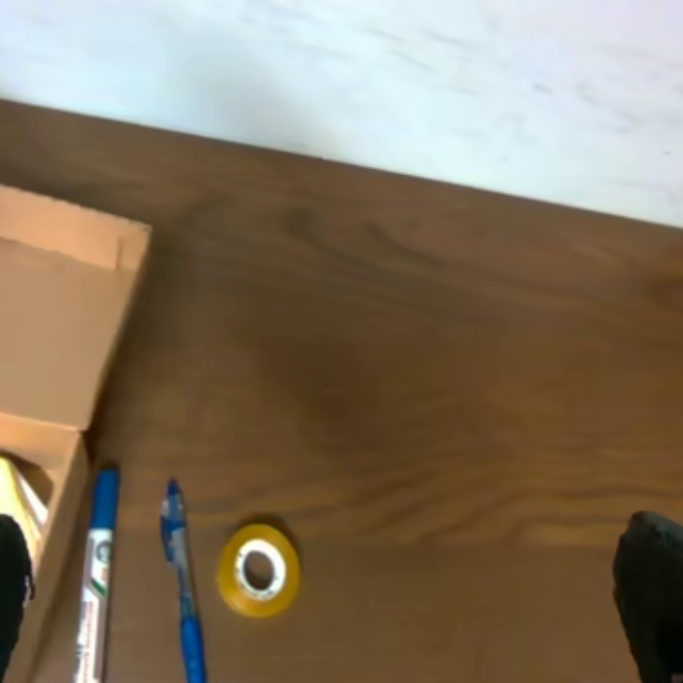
Does the blue pen at (x=173, y=503) appear to the right of the jaws? Return a boolean. -> false
which way to slide the tape roll at (x=257, y=600) so it lines up with the gripper, left or right in the photo? -> right
After a forward step of 7 inches, would the gripper's fingertips sit beyond the blue pen at (x=173, y=503)? Return a boolean. -> false
